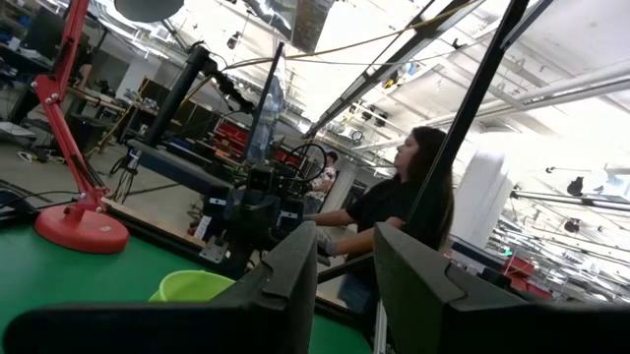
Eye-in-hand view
<question>Is the spot at (348, 124) more remote from the camera than the spot at (302, 41)? Write 1 for yes and 0 for no.</question>
<answer>1</answer>
<question>Give the 3D distance separating the spot at (348, 124) and the spot at (110, 166).</question>
<answer>3.48 m</answer>
<question>Is the spot at (104, 292) more remote from the camera than the spot at (110, 166)? Write 1 for yes and 0 for no.</question>
<answer>0</answer>
<question>If I'm looking through this camera, how far away is the spot at (607, 197)?</question>
<answer>3.50 m</answer>
<question>I'm trying to tell which is farther from the camera, the spot at (198, 190) or the spot at (542, 127).</question>
<answer>the spot at (542, 127)</answer>
